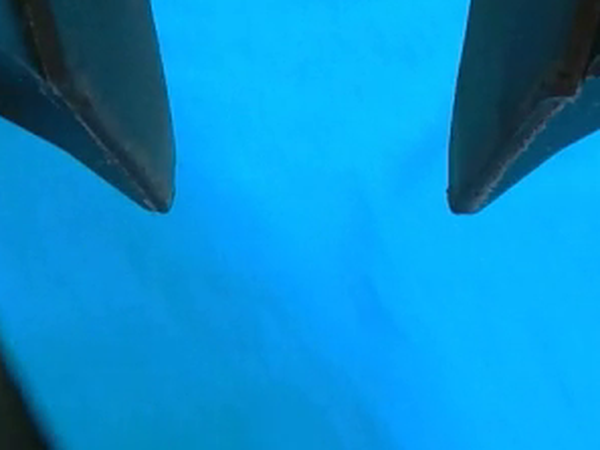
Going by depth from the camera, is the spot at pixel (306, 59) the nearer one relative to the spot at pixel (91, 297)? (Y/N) N.
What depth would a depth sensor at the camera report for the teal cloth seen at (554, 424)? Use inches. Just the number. 8.2
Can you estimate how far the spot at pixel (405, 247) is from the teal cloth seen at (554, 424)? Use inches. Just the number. 2.5
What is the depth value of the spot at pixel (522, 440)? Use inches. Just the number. 8.0
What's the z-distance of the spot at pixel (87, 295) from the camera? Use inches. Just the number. 7.6
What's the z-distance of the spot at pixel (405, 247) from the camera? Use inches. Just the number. 8.8
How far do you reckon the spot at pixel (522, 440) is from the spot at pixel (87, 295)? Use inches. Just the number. 4.6
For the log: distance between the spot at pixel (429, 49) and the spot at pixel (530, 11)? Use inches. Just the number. 6.6
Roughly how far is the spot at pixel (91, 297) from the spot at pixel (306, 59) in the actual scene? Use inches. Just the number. 4.0
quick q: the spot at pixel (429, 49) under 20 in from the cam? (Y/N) Y.
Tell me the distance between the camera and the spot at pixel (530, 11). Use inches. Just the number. 3.9
